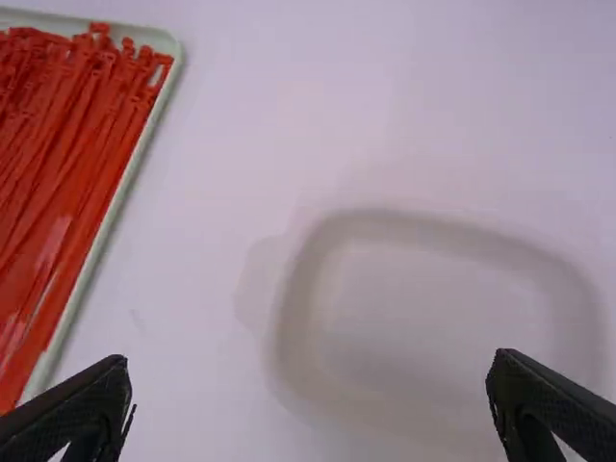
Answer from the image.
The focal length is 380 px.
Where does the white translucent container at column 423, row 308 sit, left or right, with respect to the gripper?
Right, that's it.
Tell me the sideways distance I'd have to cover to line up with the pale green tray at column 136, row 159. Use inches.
5.7 inches to the left.
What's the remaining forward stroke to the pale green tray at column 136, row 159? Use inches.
It's 9.3 inches.
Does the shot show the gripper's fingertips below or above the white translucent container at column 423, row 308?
In the shot, the gripper's fingertips are below the white translucent container at column 423, row 308.
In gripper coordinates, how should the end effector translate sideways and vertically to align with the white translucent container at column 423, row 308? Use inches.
Move the gripper 3.0 inches to the right and 3.3 inches down.
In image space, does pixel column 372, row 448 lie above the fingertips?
No.
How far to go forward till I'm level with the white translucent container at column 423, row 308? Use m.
0.140 meters.
